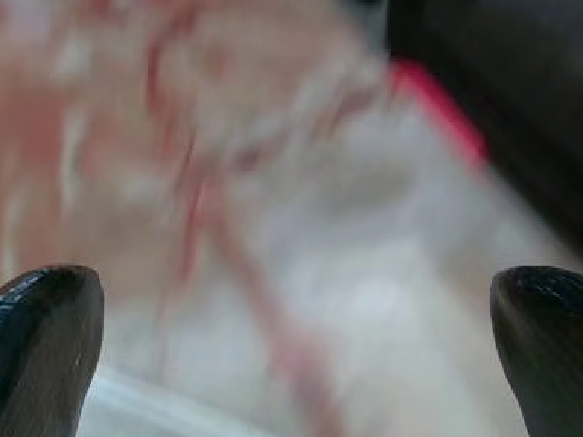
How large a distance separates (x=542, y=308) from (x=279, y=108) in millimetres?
281

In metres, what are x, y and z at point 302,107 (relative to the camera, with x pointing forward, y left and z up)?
(0.358, -0.005, 0.063)

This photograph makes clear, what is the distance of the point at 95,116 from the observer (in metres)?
0.332

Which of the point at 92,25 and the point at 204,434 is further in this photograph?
the point at 92,25

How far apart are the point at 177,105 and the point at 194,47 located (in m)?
0.068

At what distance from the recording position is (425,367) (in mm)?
234

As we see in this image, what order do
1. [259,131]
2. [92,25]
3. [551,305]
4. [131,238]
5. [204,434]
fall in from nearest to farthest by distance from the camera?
[551,305], [204,434], [131,238], [259,131], [92,25]

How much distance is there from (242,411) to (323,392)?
30mm

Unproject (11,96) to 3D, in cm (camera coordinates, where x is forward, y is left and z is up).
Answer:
(33.9, 15.8, 6.9)

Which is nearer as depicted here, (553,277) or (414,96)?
(553,277)

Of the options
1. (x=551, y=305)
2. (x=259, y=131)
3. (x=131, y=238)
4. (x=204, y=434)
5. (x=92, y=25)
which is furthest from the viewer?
(x=92, y=25)

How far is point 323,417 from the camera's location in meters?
0.214

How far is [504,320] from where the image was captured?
0.325 feet

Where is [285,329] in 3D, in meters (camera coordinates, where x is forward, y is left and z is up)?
(0.241, 0.003, -0.044)

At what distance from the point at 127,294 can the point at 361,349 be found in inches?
3.76

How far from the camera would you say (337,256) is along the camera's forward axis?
0.272m

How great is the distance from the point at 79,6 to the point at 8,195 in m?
0.201

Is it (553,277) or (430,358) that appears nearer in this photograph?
(553,277)

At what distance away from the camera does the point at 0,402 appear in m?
0.061

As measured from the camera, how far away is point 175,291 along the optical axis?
0.816ft

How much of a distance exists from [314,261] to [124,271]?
8.1cm

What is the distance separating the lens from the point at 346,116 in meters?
0.356

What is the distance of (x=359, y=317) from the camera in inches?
9.81
